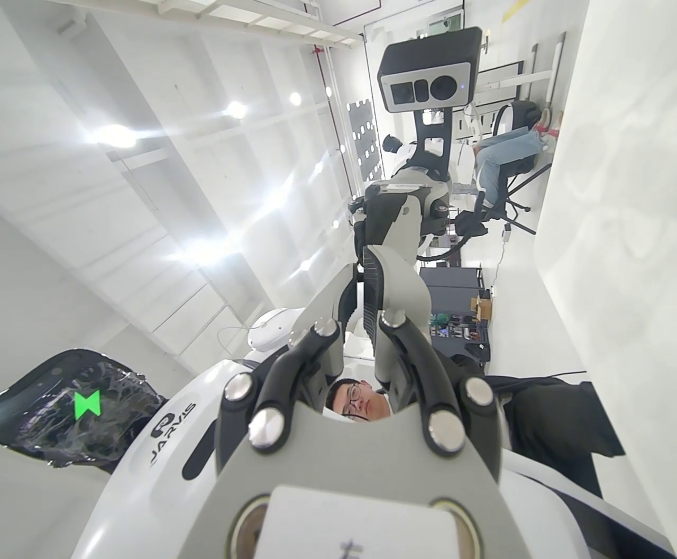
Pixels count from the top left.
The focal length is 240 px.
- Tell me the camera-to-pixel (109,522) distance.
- Looks like 0.281 metres.
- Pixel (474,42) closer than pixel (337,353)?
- Nope
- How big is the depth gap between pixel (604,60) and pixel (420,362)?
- By about 0.185 metres.
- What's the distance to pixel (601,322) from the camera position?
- It's 0.258 metres away.
